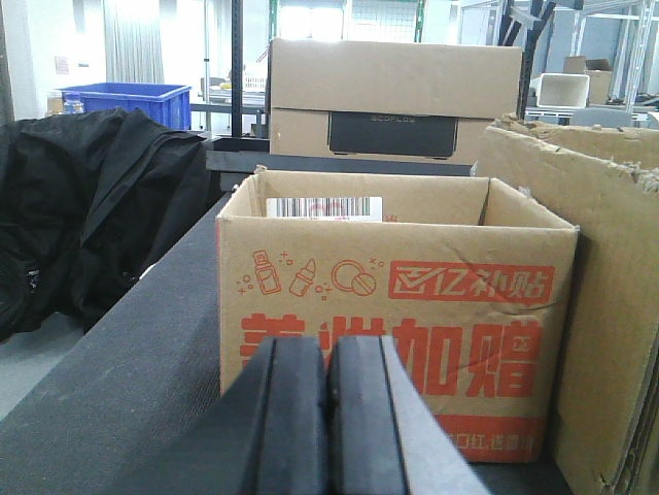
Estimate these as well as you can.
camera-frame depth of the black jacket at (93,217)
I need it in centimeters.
I'd estimate 107.0 centimeters.
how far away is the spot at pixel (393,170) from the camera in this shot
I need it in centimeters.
It's roughly 94.7 centimeters from the lens.
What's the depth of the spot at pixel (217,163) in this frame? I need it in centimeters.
98.8 centimeters from the camera.
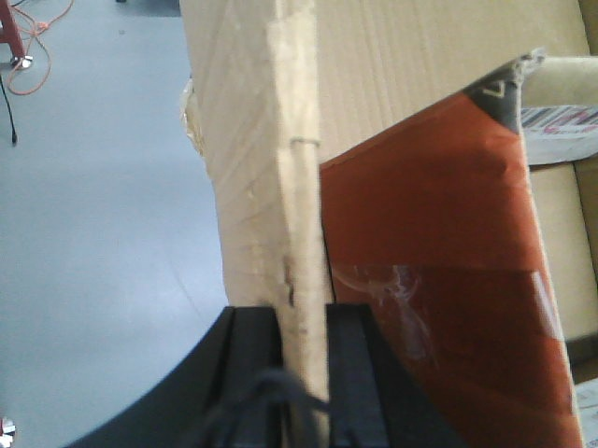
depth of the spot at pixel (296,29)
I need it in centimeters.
I'd estimate 8.3 centimeters.
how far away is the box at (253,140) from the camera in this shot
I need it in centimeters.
It's roughly 10.6 centimeters from the lens.
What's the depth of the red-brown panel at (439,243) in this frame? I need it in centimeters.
15.4 centimeters from the camera.
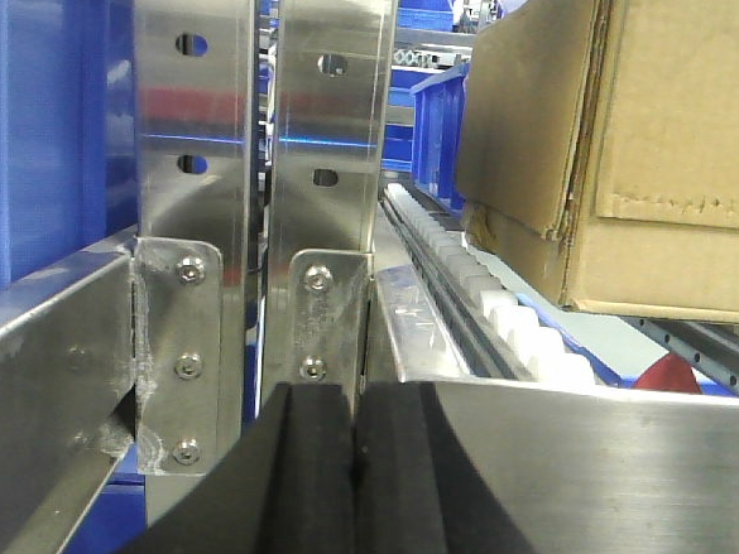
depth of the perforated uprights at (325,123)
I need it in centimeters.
I'd estimate 26.3 centimeters.
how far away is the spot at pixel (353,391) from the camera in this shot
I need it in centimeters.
It's roughly 29.3 centimeters from the lens.
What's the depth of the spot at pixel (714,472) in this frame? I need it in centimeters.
16.3 centimeters from the camera.
